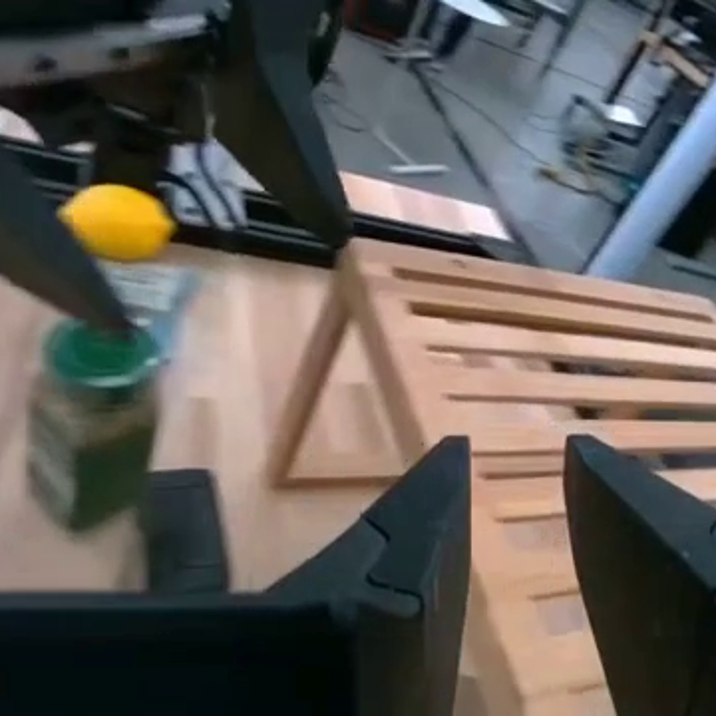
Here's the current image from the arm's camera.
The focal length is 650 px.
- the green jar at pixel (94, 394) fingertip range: 8.5 inches
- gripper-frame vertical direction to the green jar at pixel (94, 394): down
